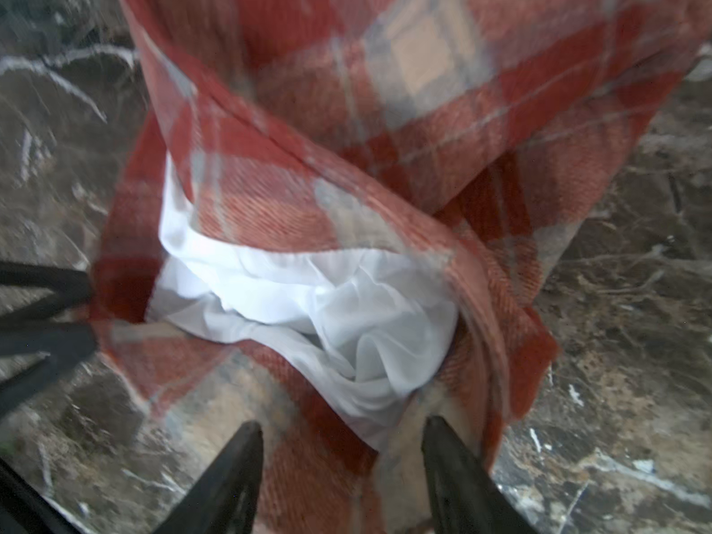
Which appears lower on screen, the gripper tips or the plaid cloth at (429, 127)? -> the gripper tips
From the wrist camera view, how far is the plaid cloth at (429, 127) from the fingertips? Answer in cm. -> 10.9
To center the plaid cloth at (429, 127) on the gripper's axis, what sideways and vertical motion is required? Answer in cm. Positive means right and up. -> (3.5, 7.9)
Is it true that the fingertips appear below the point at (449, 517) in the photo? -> no
